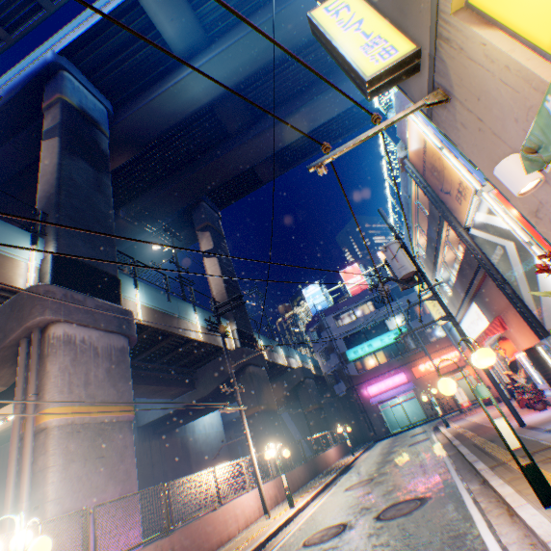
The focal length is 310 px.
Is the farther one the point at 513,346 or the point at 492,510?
the point at 513,346

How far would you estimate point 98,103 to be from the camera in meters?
20.4

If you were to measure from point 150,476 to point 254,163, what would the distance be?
26.1m

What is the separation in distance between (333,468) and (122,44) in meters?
30.3

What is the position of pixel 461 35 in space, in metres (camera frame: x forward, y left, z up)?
(3.55, -2.21, 2.85)

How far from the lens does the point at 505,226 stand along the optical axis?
30.8 ft

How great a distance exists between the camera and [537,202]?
373 centimetres

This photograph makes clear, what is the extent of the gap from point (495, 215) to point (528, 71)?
802 centimetres

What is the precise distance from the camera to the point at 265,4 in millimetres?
19679

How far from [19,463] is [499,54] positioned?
533 inches

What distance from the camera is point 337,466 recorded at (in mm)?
20395

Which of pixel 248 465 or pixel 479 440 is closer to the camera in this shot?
pixel 479 440

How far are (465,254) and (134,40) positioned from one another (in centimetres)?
2311

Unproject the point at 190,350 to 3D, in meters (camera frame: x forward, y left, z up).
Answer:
(20.93, 5.69, -4.99)

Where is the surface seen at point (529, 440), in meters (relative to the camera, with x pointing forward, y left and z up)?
(7.91, -6.62, -4.30)

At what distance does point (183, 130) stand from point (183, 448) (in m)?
26.4

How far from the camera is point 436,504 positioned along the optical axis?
268 inches

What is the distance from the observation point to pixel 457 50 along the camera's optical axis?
3.75 m

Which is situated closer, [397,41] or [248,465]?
[397,41]

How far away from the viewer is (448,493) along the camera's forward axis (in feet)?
23.6

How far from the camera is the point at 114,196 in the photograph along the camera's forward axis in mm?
28291

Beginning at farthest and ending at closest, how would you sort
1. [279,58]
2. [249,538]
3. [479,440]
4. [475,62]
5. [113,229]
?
[279,58] → [113,229] → [479,440] → [249,538] → [475,62]

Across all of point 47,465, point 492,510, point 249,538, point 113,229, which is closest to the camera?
point 492,510
